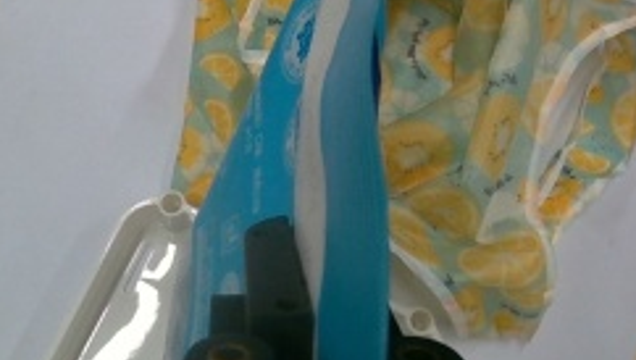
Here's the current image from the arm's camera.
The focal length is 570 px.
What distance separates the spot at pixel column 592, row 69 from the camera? about 45 centimetres
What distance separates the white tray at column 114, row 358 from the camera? about 33 centimetres
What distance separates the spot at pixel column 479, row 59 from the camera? about 40 centimetres
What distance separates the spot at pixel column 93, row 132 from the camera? about 37 centimetres
